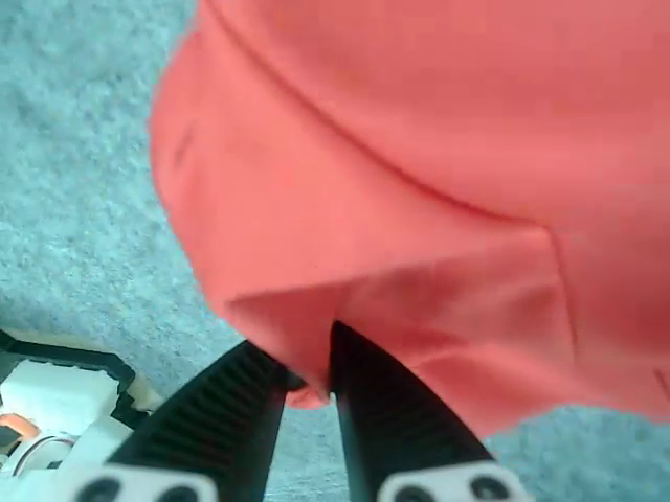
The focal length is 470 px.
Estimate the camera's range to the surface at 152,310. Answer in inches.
7.2 inches.
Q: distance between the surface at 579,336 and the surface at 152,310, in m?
0.148 meters.
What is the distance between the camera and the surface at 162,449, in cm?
8.3 centimeters.
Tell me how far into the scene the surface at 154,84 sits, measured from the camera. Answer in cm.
11.9 centimeters.
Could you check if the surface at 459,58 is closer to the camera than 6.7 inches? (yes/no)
Yes.
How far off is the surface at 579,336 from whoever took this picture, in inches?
4.9 inches.
